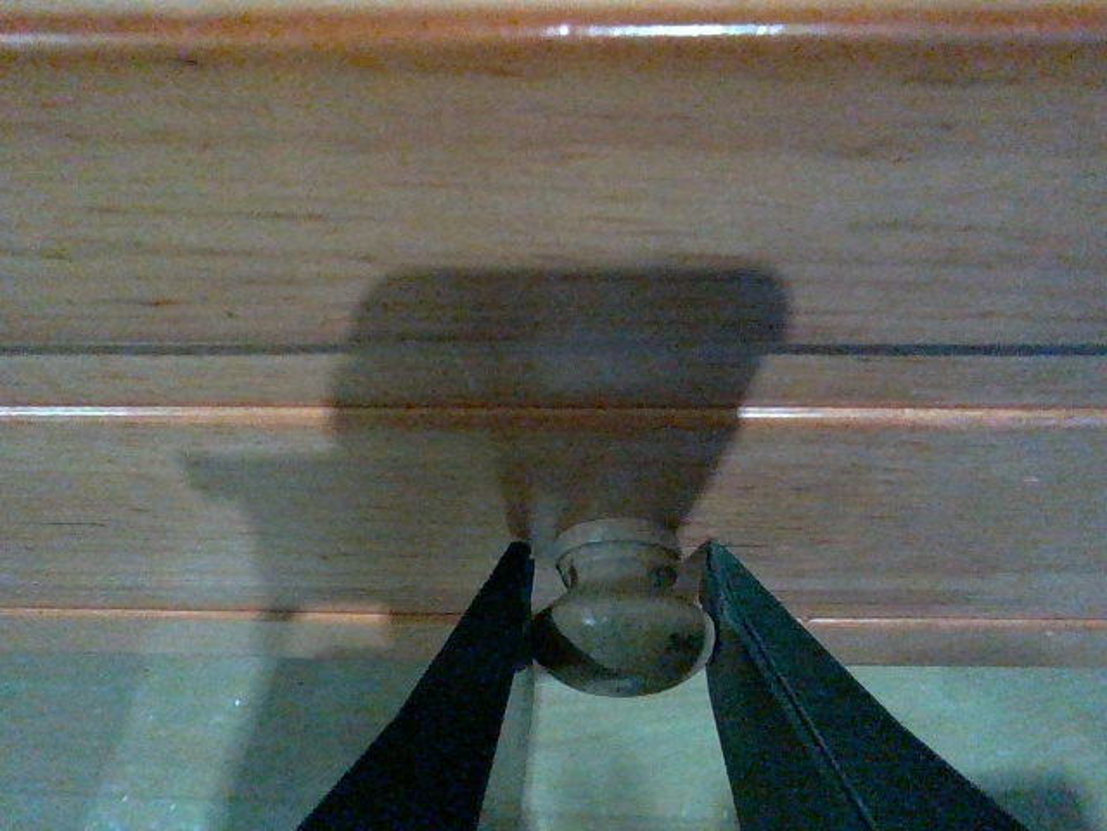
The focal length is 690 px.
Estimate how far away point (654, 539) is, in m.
0.090
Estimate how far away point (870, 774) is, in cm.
6.1
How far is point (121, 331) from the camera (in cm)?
6.4
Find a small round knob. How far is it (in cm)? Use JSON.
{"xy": [621, 625], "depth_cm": 8.3}
